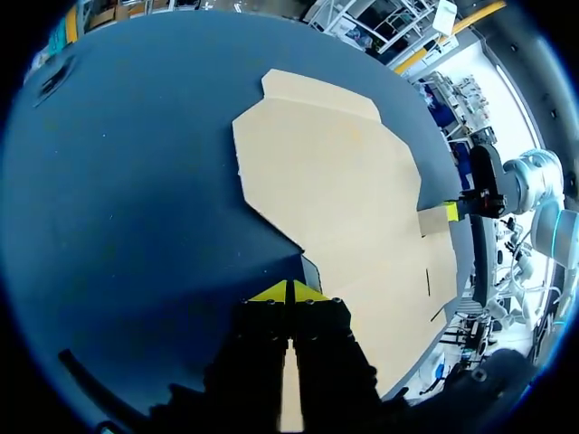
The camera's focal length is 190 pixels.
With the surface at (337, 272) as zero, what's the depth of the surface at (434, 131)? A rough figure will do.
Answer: The surface at (434, 131) is farther by 28cm.
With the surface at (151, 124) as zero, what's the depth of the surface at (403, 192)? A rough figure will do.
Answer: The surface at (403, 192) is farther by 11cm.
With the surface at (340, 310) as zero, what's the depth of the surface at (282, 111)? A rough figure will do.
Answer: The surface at (282, 111) is farther by 8cm.
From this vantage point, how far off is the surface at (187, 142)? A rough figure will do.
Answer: The depth is 12cm.
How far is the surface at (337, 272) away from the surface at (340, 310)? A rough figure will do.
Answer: Approximately 7cm.
